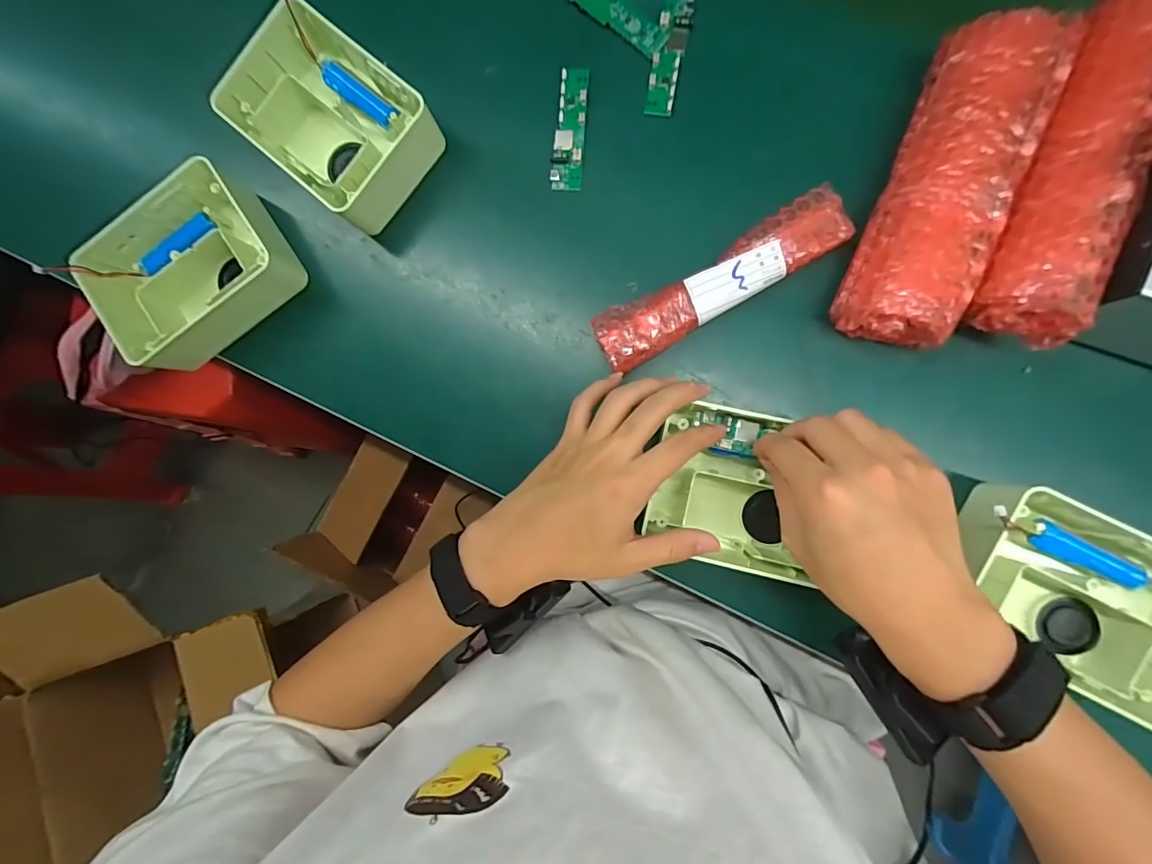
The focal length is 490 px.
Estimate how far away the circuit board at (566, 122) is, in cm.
38.3
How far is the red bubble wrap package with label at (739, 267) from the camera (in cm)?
36.0
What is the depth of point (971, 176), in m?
0.29
